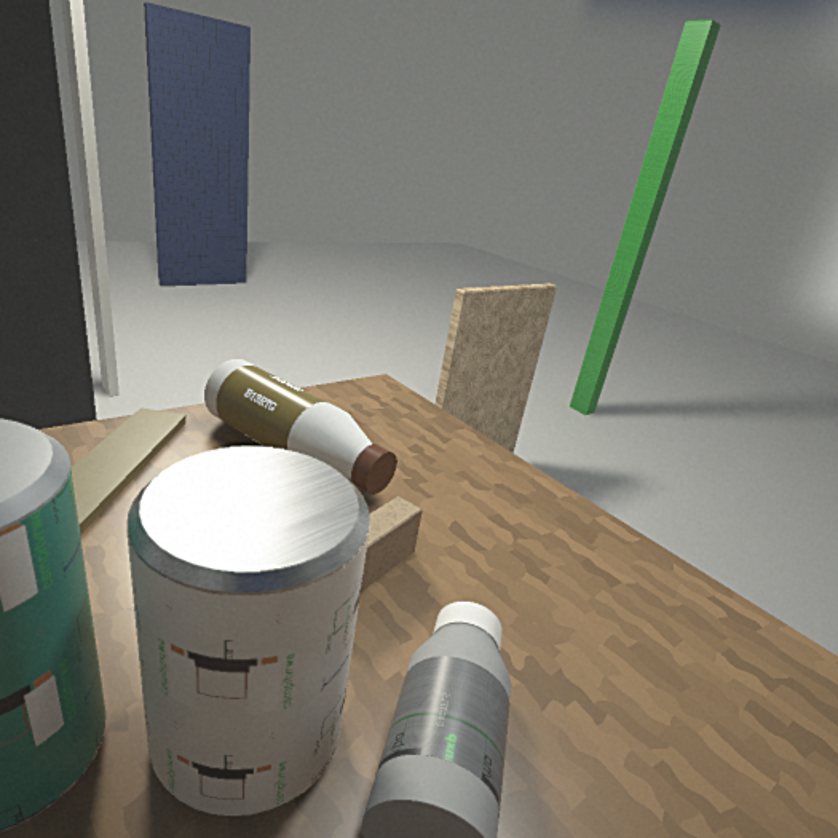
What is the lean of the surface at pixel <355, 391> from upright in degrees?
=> 90
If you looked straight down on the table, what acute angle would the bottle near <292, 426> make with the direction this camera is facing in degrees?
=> 57
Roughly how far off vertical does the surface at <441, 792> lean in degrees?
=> 89
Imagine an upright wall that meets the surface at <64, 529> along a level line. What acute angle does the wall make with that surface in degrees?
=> 0
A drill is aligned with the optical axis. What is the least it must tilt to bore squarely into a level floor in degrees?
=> 64
